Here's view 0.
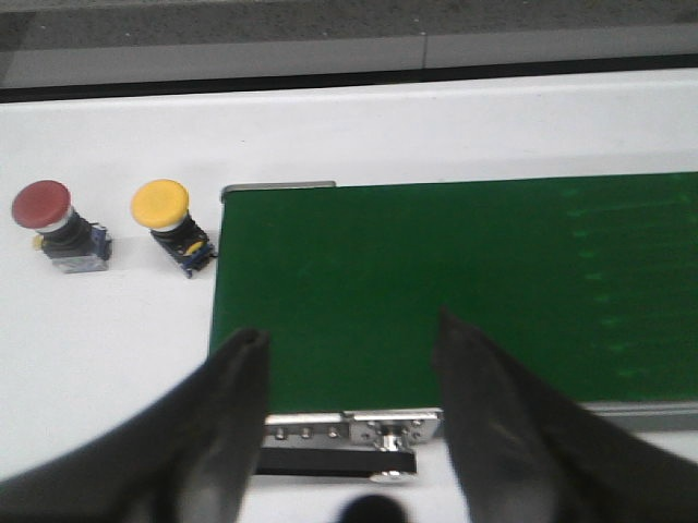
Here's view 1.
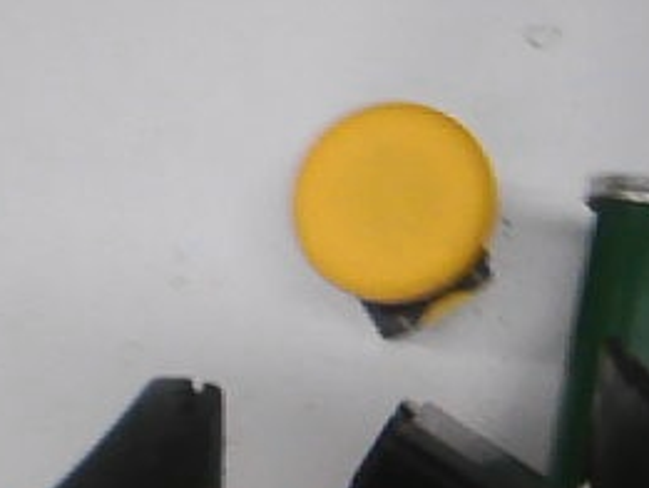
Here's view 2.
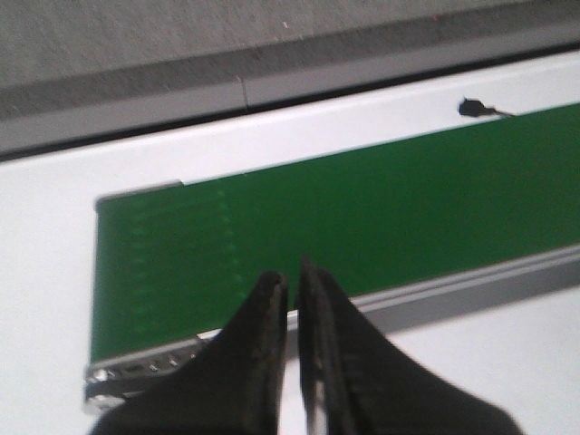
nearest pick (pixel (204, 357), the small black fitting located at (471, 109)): pixel (204, 357)
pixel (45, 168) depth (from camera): 0.540 meters
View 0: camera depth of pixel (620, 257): 0.334 meters
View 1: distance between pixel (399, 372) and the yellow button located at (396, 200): 0.079 meters
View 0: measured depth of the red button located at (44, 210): 0.358 meters
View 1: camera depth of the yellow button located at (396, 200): 0.222 meters
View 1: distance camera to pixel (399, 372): 0.291 meters
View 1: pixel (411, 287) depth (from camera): 0.221 meters
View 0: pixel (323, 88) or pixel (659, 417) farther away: pixel (323, 88)
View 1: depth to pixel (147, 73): 0.310 meters
